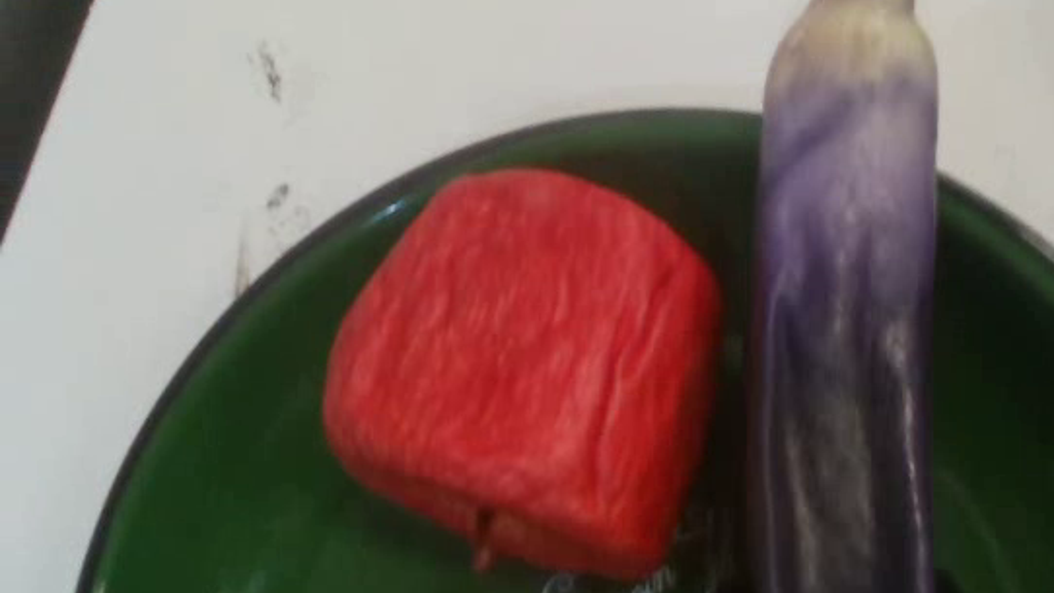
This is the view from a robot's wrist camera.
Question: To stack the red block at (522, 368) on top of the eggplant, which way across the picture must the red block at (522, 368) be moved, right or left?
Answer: Right.

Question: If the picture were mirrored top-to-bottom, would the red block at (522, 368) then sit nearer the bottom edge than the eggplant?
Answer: Yes.

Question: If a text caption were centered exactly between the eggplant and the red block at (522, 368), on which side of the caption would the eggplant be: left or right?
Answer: Right.

